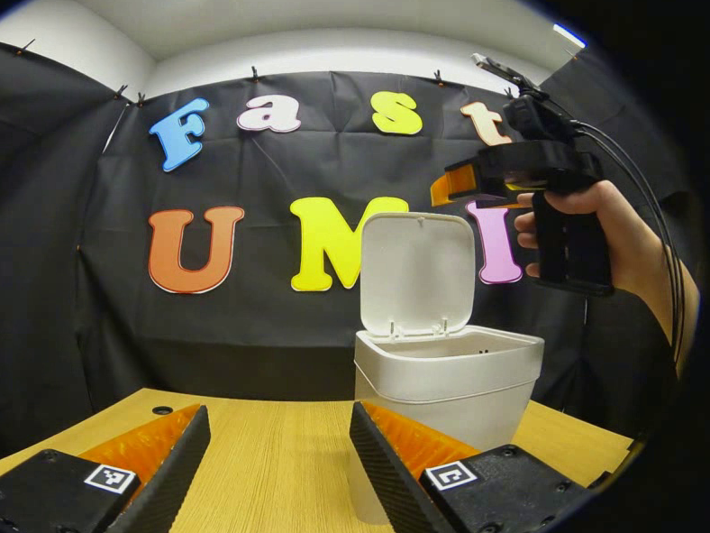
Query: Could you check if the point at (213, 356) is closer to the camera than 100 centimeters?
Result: Yes.
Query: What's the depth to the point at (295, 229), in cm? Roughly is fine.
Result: 81 centimeters.
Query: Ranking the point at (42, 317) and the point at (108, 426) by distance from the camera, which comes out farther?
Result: The point at (42, 317).
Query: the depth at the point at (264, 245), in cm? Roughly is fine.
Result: 79 centimeters.
